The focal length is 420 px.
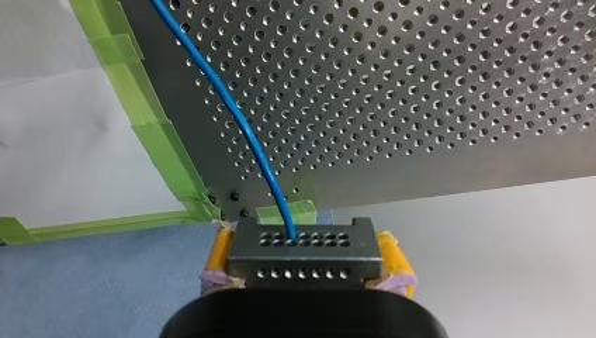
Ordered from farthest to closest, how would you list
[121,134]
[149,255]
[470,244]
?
[470,244] → [149,255] → [121,134]

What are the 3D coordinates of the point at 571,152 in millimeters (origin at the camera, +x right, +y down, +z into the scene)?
(266, -28, 416)

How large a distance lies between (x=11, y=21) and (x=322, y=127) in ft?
0.975

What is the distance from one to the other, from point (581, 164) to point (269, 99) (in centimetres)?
31.7

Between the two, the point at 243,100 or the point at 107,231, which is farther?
the point at 107,231

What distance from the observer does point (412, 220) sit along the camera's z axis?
80.2 centimetres

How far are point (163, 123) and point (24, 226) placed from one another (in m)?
0.301

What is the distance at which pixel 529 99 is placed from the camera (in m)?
0.380

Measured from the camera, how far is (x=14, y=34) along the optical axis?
1.268 ft

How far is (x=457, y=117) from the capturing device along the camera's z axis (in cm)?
40.3

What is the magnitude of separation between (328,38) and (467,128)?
0.161 metres

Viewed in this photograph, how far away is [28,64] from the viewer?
40.6 cm

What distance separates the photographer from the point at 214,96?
0.405 m

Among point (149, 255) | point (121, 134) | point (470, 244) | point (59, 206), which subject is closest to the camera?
point (121, 134)

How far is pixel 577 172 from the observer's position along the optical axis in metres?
0.432

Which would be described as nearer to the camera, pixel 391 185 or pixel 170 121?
pixel 170 121

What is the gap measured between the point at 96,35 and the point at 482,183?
15.85 inches

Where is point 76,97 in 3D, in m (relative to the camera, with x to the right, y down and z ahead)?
(-0.222, -0.082, 0.422)

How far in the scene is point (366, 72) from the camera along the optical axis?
376 millimetres

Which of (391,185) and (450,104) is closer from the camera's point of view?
(450,104)

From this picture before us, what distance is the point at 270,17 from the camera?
0.350m

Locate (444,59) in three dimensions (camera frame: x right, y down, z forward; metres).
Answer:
(0.124, -0.103, 0.362)

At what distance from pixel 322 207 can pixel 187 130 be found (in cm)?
17.6
